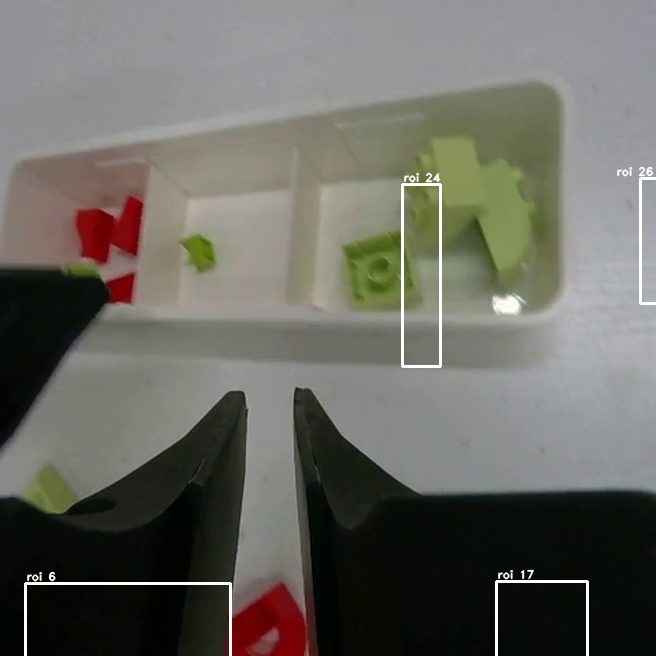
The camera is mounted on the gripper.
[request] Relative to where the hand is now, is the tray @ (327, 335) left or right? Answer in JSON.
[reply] {"value": "right"}
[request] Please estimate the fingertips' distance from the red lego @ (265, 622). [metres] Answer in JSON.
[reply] {"value_m": 0.162}
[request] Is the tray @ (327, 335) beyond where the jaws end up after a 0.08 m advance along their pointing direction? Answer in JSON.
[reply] {"value": true}
